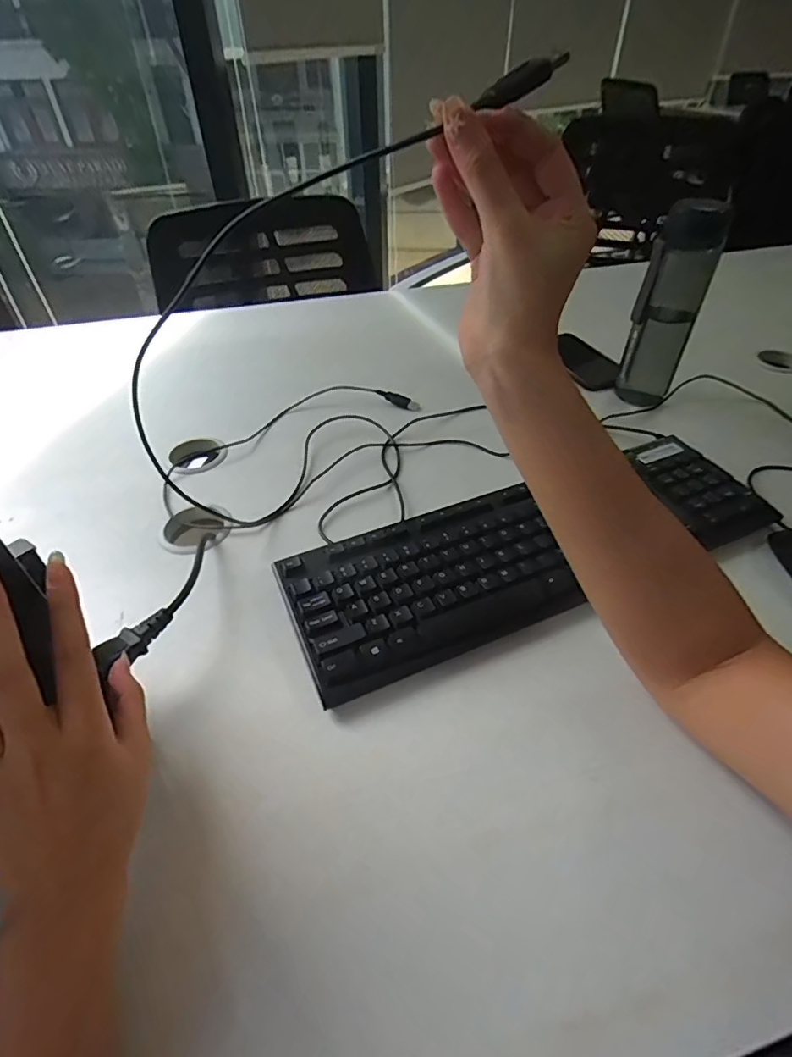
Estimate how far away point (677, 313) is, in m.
0.549
